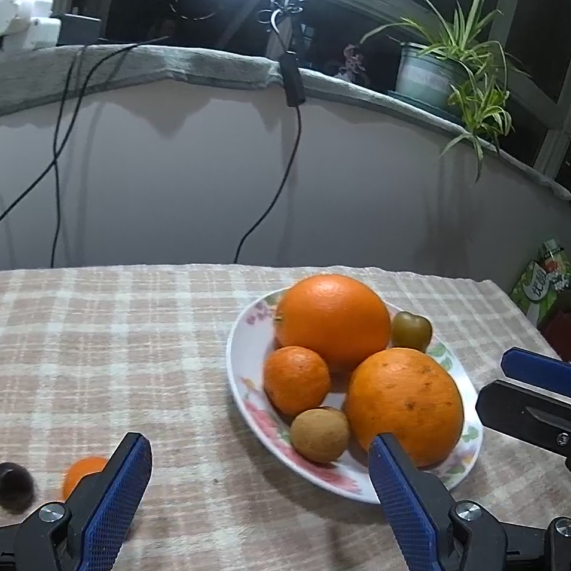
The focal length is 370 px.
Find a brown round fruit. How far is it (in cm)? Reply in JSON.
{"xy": [318, 436], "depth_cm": 16.9}
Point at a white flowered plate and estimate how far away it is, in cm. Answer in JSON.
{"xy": [244, 386], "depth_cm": 19.8}
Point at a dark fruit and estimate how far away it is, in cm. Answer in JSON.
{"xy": [12, 485], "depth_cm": 13.5}
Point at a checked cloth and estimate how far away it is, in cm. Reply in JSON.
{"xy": [28, 362], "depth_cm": 20.6}
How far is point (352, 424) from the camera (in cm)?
19.6
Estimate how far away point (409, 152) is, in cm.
45.7
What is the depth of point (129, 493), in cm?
9.3
